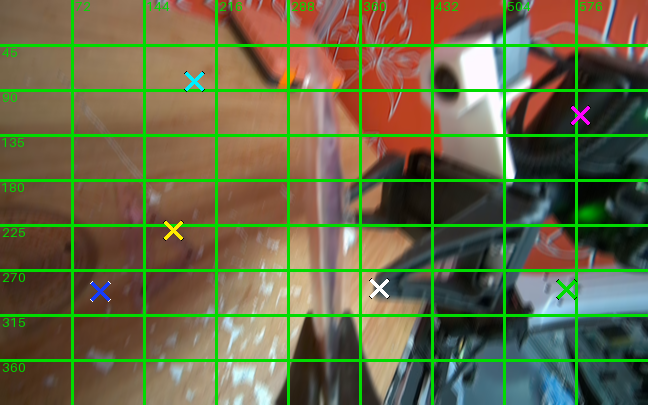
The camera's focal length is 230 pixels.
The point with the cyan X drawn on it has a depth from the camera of 14.9 inches.
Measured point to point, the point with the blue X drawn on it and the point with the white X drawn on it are 9.1 inches apart.
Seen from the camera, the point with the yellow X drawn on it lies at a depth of 9.6 inches.
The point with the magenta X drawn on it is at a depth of 5.0 inches.
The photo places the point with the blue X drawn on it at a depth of 7.5 inches.
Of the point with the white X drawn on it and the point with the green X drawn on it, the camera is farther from the point with the green X drawn on it.
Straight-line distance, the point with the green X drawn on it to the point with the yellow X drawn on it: 20.9 inches.
